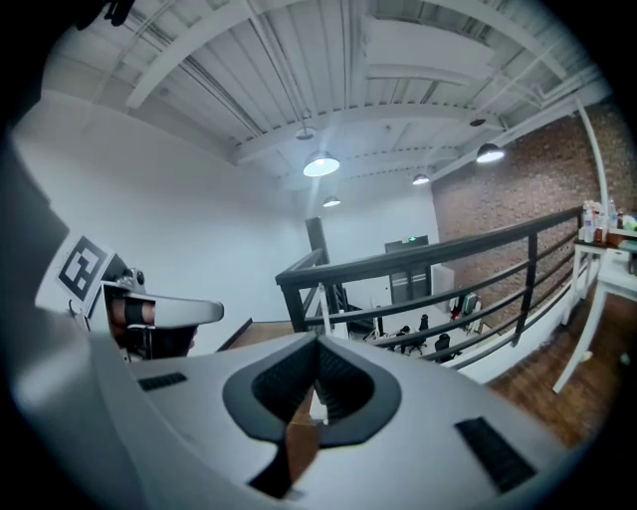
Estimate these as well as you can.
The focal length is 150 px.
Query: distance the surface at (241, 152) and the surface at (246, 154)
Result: The real-world distance between the surface at (241, 152) and the surface at (246, 154) is approximately 13.2 cm.
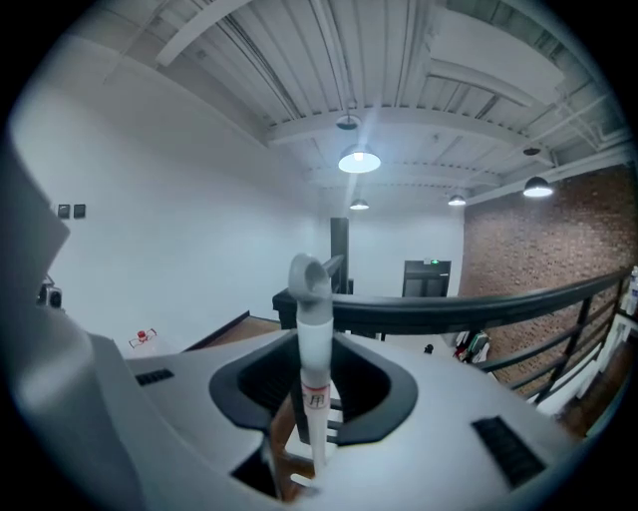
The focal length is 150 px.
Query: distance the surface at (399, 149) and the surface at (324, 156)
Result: The real-world distance between the surface at (399, 149) and the surface at (324, 156) is approximately 174.1 cm.
